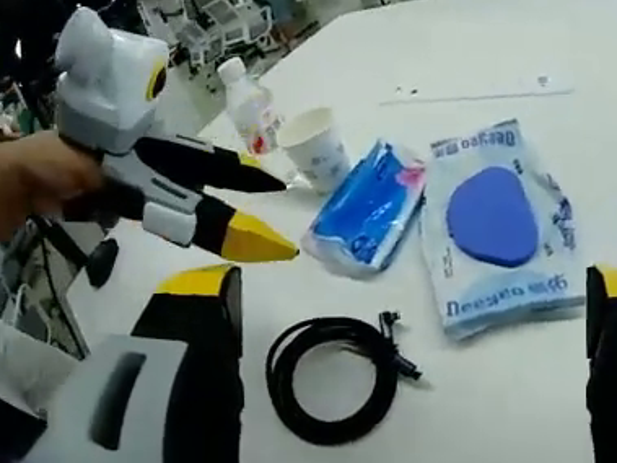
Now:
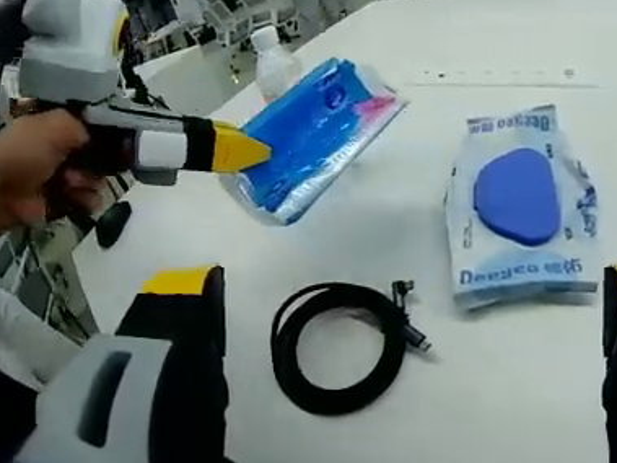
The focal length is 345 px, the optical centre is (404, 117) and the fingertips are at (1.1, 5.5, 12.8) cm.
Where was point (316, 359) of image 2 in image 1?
[312, 392]
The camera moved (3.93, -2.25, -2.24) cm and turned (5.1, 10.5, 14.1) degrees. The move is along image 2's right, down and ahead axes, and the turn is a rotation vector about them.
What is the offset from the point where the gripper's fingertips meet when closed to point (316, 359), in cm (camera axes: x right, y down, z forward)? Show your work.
Same point in image 1: (312, 392)
Lens distortion: too large to triangulate
Depth by eye ≈ 22.9 cm
Right of the camera ≈ -7.3 cm
Down from the camera ≈ 20.2 cm
Offset = (right, down, depth) - fingertips = (-7.3, 20.2, 22.9) - (1.1, 5.5, 12.8) = (-8.4, 14.7, 10.1) cm
Between the fingers? no
